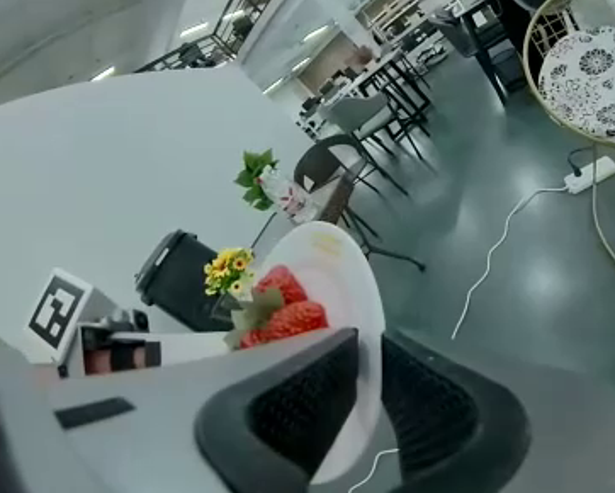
What's the range from the camera to the surface at (x=537, y=153)?
0.91 m

If you measured straight from the surface at (x=428, y=43) to the surface at (x=510, y=162) with a ruler, what would you get?
3.54 m

The surface at (x=391, y=135) or the surface at (x=428, y=43), farther from camera?
The surface at (x=428, y=43)

I need to know which of the surface at (x=393, y=189) and the surface at (x=507, y=225) is farther from the camera.
The surface at (x=393, y=189)

How far does the surface at (x=515, y=102) lie from the point of view of this shot?
1.22 m

Judge whether the surface at (x=510, y=162) lies more than 0.6 m away from the camera. Write 1 for yes and 0 for no.
1

